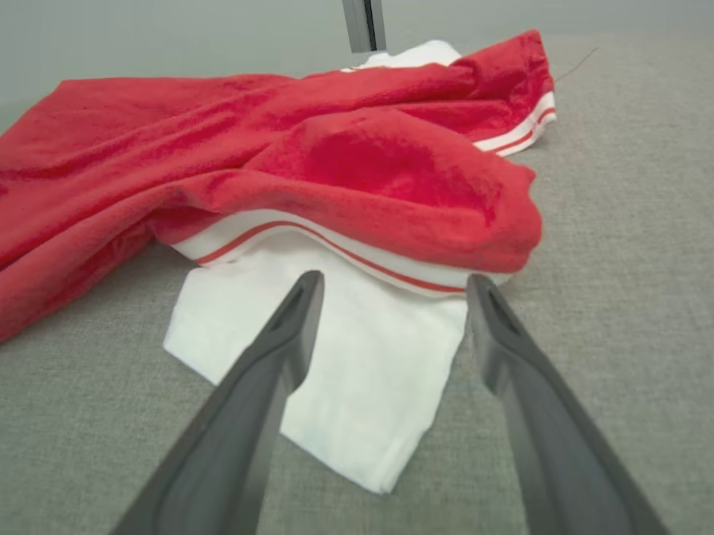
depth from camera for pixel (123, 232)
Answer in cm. 16.9 cm from the camera.
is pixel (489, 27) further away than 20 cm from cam yes
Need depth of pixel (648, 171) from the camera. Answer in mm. I'd estimate 168 mm.
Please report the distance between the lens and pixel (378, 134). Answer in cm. It's roughly 14.8 cm from the lens.
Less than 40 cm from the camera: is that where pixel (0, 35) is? no
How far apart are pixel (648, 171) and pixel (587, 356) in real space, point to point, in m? ~0.114 m
